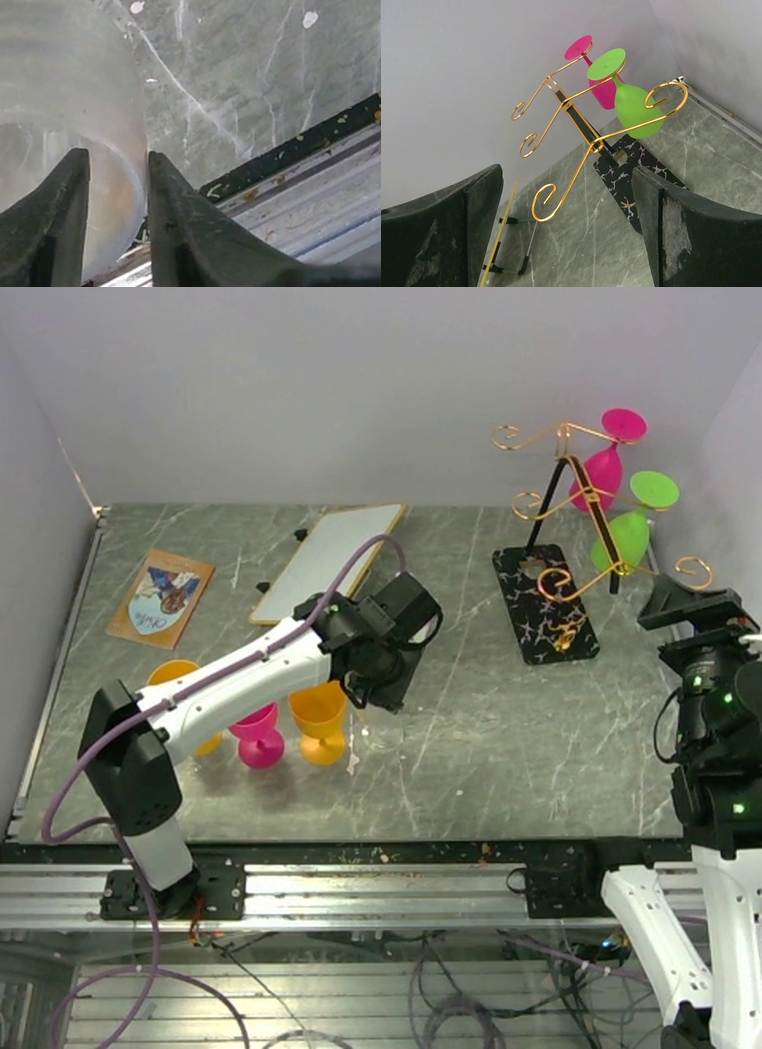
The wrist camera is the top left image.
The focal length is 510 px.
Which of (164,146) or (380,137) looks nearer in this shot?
(164,146)

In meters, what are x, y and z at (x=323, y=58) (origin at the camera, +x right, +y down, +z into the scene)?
(0.083, -0.054, 0.329)

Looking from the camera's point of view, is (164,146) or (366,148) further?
(366,148)

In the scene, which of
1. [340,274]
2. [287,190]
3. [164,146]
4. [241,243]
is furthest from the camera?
[287,190]

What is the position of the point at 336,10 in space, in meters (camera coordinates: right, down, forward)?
(0.088, -0.081, 0.314)

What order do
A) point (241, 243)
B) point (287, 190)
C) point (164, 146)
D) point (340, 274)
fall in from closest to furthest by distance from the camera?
point (340, 274), point (241, 243), point (164, 146), point (287, 190)

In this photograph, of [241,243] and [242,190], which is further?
[242,190]

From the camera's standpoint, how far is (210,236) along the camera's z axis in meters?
0.099

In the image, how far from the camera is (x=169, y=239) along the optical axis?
10.8cm

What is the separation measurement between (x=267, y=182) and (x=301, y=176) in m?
0.024

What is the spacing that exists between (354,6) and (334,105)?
6.6cm

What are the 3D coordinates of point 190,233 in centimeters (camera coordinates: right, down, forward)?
(0.0, 1.7, 9.9)

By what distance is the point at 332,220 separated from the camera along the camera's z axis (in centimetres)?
39.9

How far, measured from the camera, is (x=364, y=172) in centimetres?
38.4

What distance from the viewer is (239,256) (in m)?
0.090

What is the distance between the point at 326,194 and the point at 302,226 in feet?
0.101

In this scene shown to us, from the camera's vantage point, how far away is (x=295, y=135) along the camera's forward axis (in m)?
0.352

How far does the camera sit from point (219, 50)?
1.009 ft

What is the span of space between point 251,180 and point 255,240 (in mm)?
287

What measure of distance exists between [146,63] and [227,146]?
8.3 centimetres

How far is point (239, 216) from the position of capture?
378 mm

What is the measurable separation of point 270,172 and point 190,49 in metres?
0.128

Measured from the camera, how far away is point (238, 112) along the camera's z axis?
33.3cm
